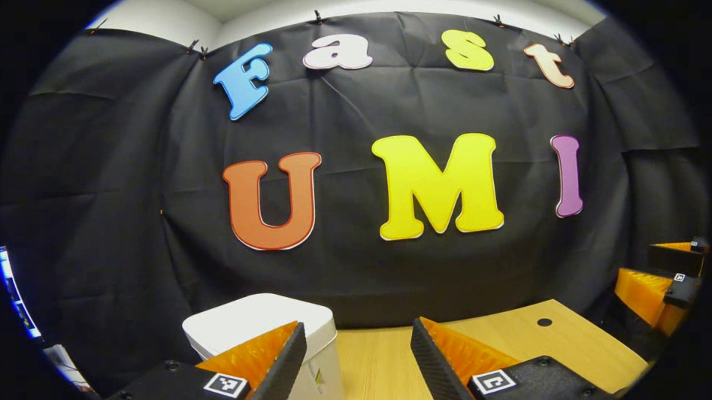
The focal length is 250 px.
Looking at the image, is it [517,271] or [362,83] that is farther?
[362,83]

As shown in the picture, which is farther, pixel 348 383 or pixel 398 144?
pixel 398 144

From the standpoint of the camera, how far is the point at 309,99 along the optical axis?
0.684 m

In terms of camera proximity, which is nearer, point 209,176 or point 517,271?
point 517,271

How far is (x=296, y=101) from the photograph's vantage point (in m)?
0.688

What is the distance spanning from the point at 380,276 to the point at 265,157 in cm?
50.3

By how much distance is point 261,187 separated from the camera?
2.134 feet

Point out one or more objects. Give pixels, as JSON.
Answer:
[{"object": "desk", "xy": [582, 346]}]

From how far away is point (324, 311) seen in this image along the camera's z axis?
0.328 metres

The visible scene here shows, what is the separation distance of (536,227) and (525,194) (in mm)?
113

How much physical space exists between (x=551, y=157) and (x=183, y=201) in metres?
1.203

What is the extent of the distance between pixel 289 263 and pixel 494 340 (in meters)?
0.622

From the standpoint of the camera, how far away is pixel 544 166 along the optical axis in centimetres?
56.0

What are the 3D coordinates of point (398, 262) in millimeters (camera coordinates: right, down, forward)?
(110, 182, 589)

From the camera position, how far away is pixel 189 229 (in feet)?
2.105

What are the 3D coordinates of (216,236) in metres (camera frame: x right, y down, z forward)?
(-0.431, 0.116, 0.641)

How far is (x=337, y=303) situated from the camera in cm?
60.7

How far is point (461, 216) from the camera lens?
1.885ft
